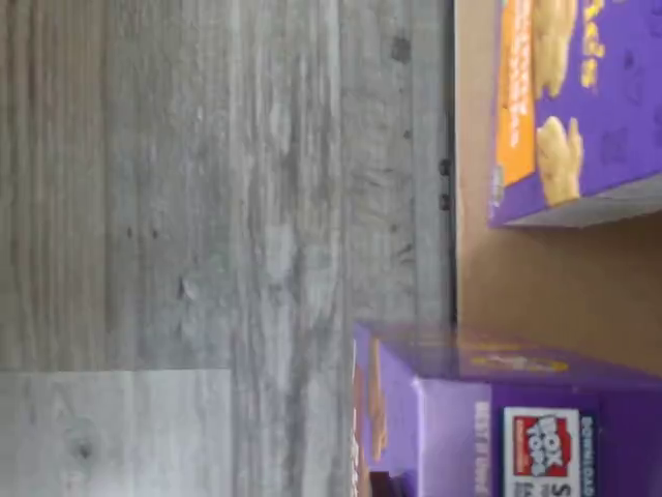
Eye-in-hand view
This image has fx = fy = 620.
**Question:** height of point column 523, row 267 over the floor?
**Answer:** It's 6.7 cm up.

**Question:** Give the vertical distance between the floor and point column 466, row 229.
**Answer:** It's 6.6 cm up.

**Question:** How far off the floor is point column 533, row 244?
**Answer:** Its height is 6.8 cm.

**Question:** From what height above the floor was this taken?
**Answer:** It's 41.0 cm up.

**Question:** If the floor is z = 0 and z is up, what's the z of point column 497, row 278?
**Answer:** Its height is 6.7 cm.

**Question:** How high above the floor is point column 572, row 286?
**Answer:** Its height is 6.8 cm.

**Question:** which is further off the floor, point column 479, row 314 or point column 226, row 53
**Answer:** Point column 479, row 314 is higher.

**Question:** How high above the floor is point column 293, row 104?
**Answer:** Its height is 0.0 cm.

